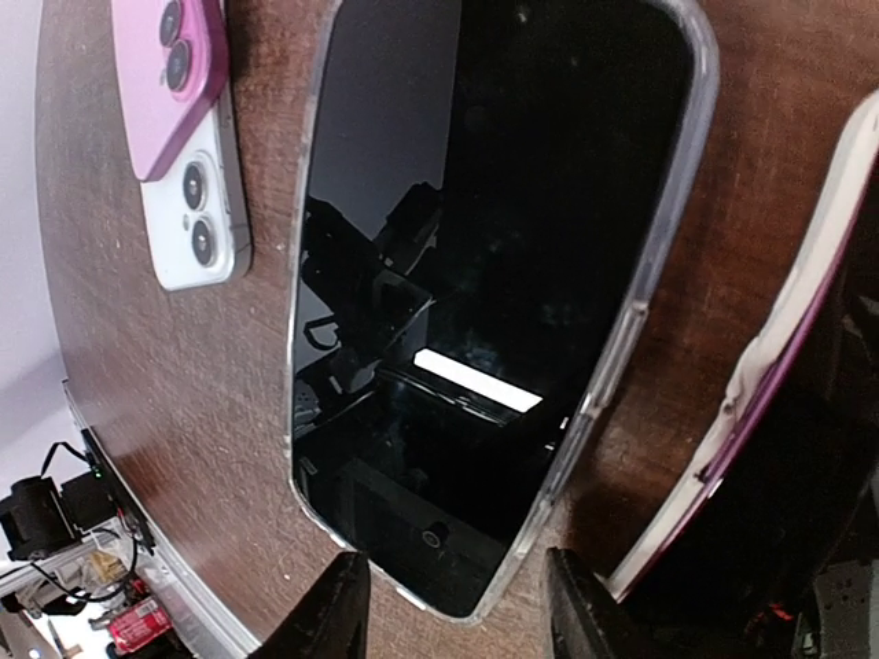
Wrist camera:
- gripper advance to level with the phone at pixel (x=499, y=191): 1.3 cm.
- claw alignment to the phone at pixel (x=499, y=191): 0.7 cm right / 7.8 cm up.
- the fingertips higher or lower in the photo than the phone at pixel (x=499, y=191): Lower.
